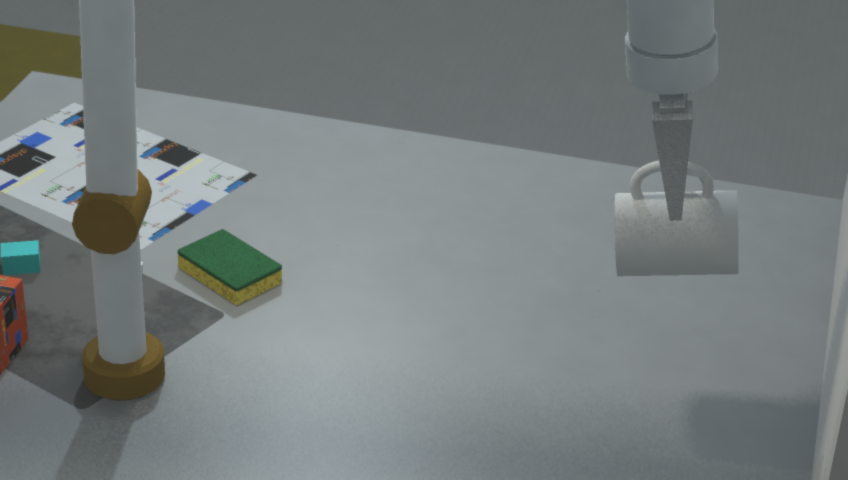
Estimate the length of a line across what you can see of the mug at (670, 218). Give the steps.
Actual size: about 10.8 cm
Endpoints: (615, 218), (737, 218)
Apparent size = 737 - 615 = 122 px
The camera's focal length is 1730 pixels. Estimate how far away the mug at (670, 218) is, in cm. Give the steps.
Depth = focal length * actual size / apparent size = 1730 * 10.8 / 122 = 153.1 cm
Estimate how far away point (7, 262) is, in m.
1.86
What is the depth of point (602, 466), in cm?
163.2
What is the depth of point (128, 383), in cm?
167.5
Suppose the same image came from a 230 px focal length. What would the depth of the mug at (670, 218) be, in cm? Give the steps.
Depth = focal length * actual size / apparent size = 230 * 10.8 / 122 = 20.4 cm
